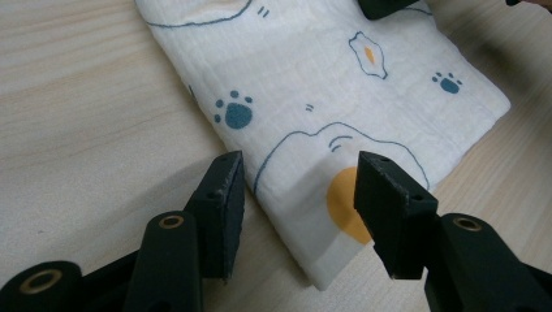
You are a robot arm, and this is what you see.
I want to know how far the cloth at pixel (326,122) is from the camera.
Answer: 10.6 cm.
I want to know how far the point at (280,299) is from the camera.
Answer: 10.4 cm.
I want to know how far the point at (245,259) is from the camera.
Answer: 10.5 cm.
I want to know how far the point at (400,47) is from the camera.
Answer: 15.2 cm.
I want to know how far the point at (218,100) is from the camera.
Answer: 9.8 cm.
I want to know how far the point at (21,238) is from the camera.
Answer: 8.8 cm.
